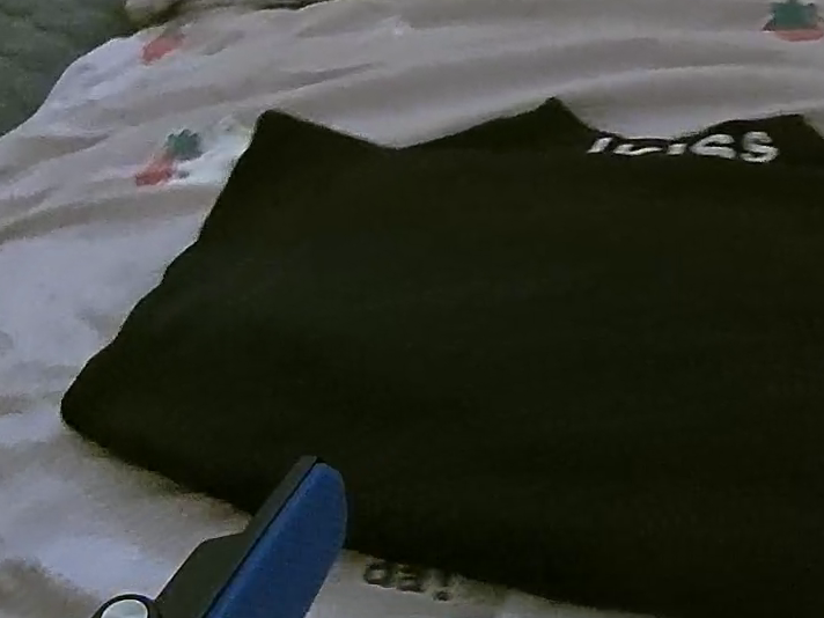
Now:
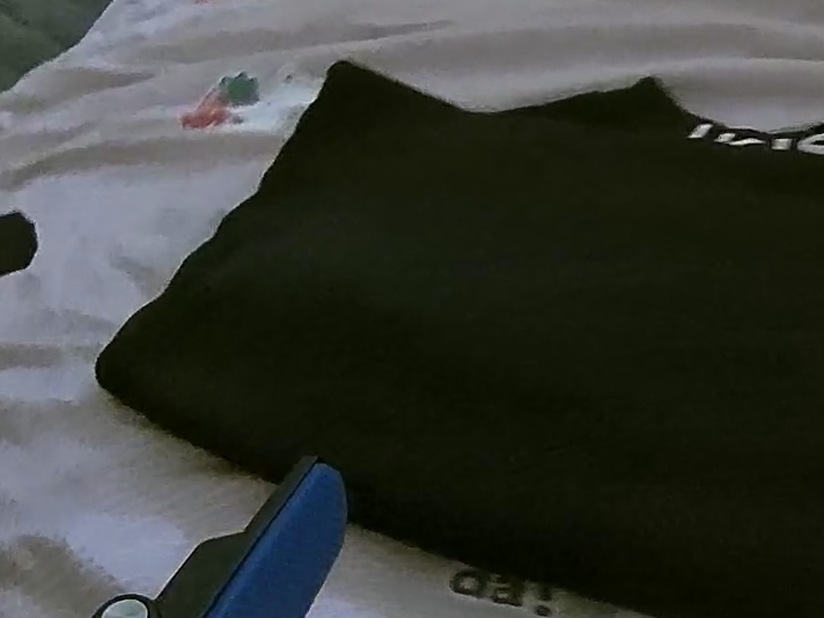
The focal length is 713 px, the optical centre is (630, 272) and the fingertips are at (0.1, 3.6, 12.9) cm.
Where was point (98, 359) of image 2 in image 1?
[62, 401]
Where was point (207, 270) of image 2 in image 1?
[156, 313]
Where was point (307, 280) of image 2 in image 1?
[238, 315]
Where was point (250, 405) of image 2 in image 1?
[200, 432]
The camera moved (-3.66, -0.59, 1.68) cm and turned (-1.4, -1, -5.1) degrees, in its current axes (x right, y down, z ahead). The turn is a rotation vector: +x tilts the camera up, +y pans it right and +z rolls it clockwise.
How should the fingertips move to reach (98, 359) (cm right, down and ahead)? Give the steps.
Same point in image 1: (62, 401)
Lens distortion: too large to triangulate
Estimated depth ≈ 22.0 cm
Right of the camera ≈ -20.8 cm
Down from the camera ≈ 3.4 cm
Offset = (right, down, depth) − fingertips = (-20.8, 3.4, 22.0) − (0.1, 3.6, 12.9) = (-20.9, -0.2, 9.1) cm
Between the fingers? no
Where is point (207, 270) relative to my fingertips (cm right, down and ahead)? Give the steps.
Same point in image 1: (156, 313)
Lens distortion: too large to triangulate
Estimated depth ≈ 25.7 cm
Right of the camera ≈ -17.5 cm
Down from the camera ≈ -0.1 cm
Offset = (right, down, depth) − fingertips = (-17.5, -0.1, 25.7) − (0.1, 3.6, 12.9) = (-17.6, -3.7, 12.8) cm
Between the fingers? no
